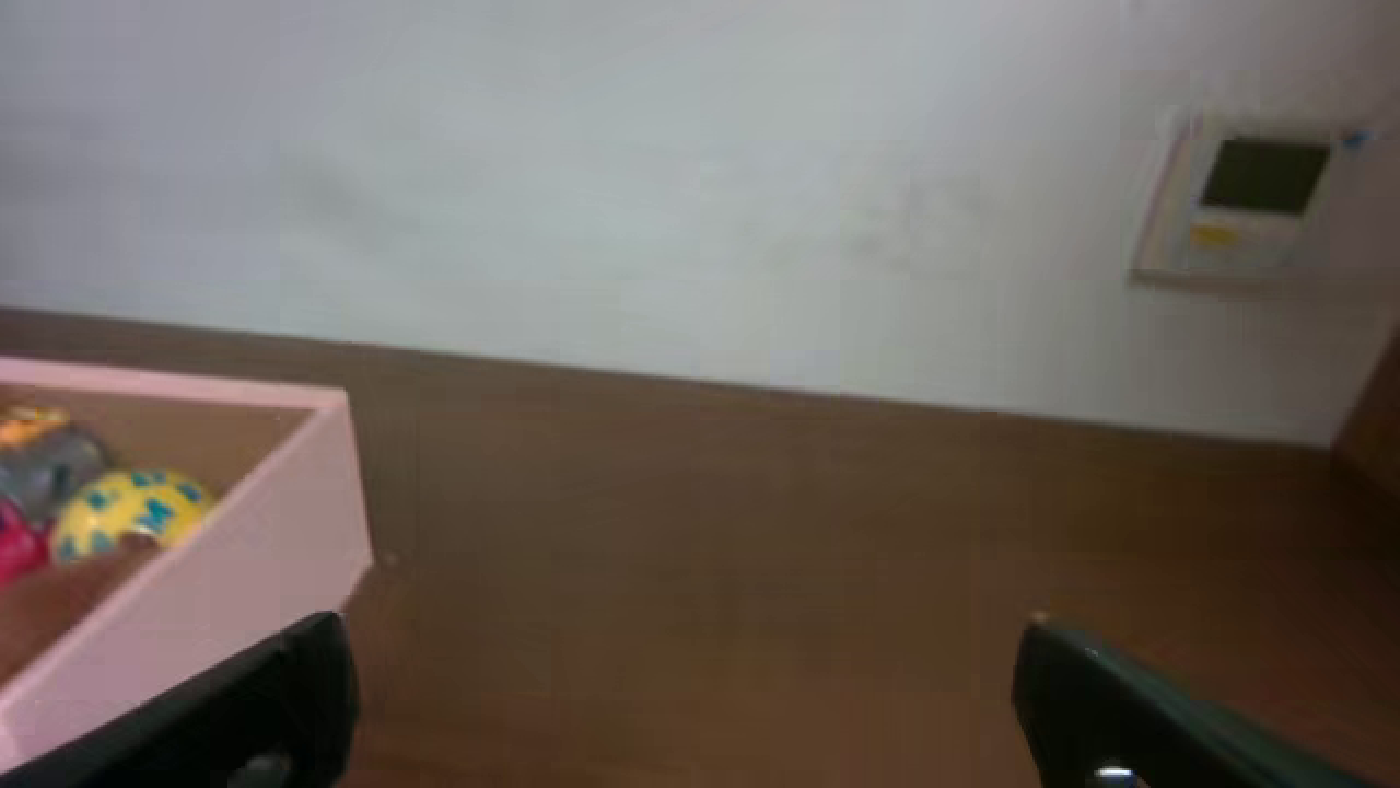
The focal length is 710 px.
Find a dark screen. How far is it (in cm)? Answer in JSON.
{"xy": [1247, 195], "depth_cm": 53.2}
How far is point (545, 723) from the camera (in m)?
0.303
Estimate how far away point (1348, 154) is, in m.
0.519
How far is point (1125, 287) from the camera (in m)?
0.582
